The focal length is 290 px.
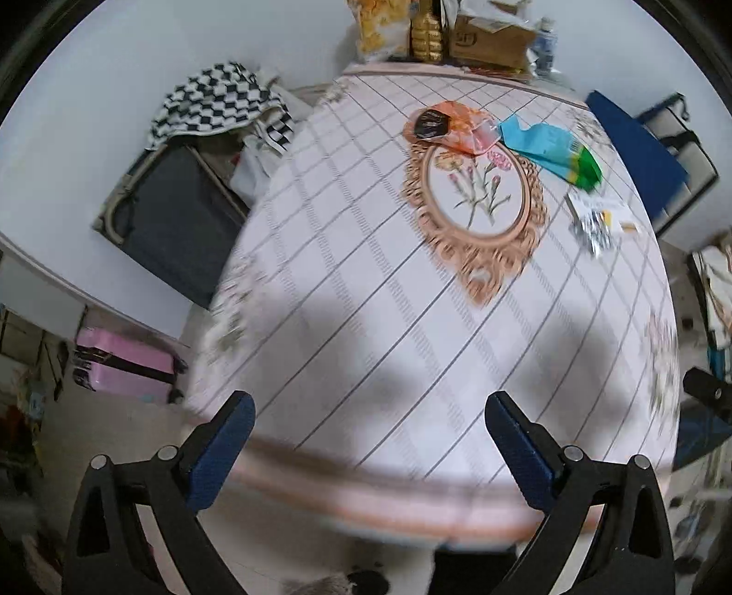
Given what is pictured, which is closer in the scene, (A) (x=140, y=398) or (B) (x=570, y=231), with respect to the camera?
(B) (x=570, y=231)

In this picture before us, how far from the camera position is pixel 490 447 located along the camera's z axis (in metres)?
0.223

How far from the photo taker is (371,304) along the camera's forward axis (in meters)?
0.298

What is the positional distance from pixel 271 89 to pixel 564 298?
1.111m

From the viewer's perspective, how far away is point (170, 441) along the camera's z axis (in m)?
0.903

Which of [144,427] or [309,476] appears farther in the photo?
[144,427]

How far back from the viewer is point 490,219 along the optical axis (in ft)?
1.061

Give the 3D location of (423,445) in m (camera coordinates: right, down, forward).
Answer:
(0.054, 0.136, 0.234)

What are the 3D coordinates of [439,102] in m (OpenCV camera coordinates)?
(0.142, -0.386, 0.450)

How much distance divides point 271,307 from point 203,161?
32.14 inches

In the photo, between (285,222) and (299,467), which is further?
(285,222)

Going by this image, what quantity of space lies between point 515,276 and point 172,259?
99.6cm

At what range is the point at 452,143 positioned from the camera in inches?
14.39

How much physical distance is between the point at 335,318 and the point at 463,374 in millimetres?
142

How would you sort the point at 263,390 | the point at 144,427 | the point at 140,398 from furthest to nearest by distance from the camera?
the point at 144,427, the point at 140,398, the point at 263,390

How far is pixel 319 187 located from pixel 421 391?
0.299m

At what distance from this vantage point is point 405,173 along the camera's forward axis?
371 millimetres

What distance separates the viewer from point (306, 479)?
0.232 m

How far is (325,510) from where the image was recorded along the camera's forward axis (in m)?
0.217

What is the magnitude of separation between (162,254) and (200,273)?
199mm

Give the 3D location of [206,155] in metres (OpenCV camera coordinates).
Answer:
(-0.567, -0.514, 0.806)

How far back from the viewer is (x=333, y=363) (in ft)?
0.912

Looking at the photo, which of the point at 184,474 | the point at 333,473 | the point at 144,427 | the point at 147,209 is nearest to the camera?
the point at 184,474
